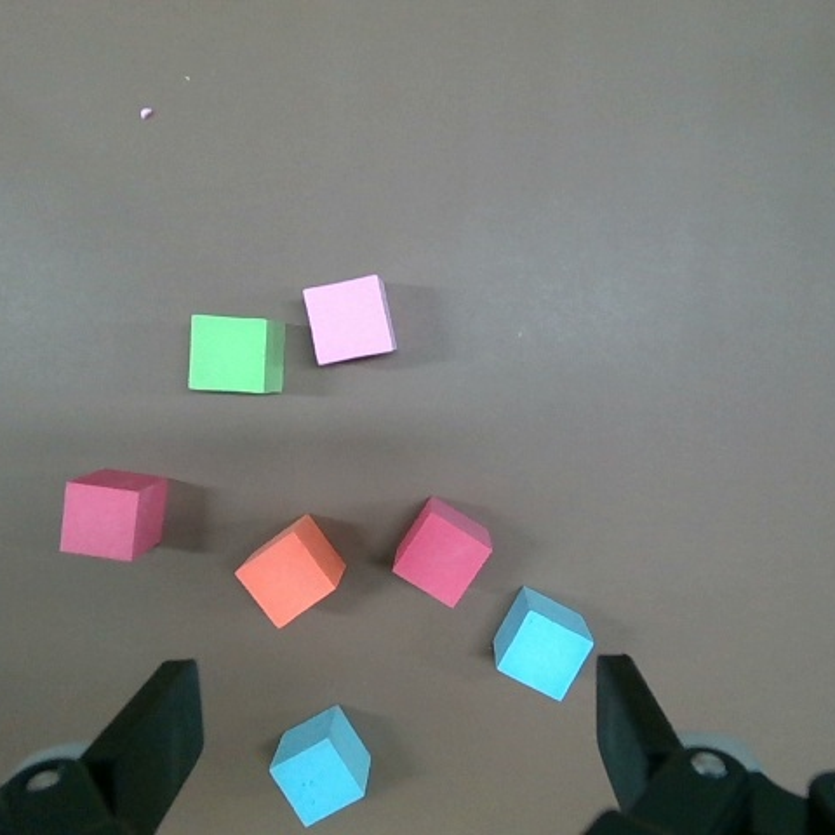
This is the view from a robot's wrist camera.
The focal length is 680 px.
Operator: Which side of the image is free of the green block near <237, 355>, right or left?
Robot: right
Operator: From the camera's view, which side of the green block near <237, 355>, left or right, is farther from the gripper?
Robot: left
